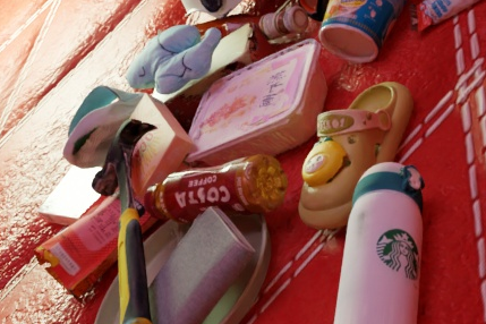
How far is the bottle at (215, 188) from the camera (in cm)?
107.9
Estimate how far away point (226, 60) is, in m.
1.282
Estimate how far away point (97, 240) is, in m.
1.204
